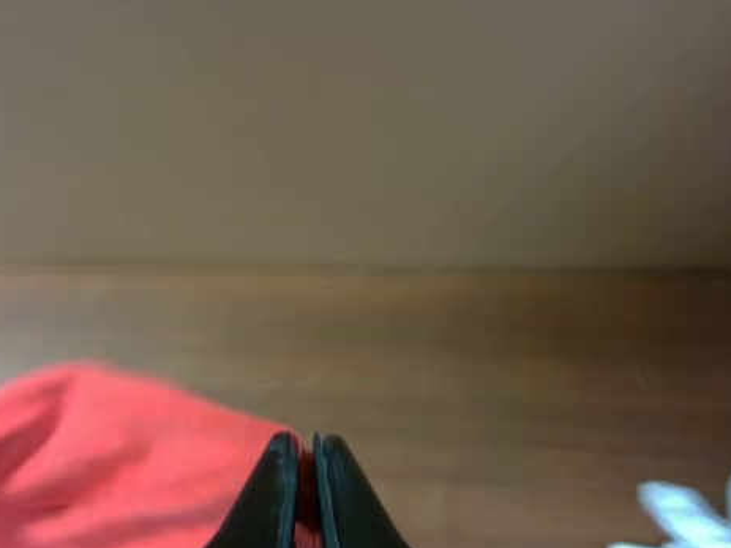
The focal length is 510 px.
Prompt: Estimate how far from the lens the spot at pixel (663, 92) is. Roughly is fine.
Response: About 19 inches from the camera.

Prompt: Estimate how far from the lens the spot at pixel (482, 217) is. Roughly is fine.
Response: About 25 inches from the camera.

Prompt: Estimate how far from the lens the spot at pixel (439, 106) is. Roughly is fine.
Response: About 20 inches from the camera.

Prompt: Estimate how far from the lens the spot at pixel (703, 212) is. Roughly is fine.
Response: About 25 inches from the camera.

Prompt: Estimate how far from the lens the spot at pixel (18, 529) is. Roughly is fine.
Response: About 18 inches from the camera.

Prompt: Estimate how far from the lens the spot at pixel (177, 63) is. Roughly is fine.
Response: About 17 inches from the camera.

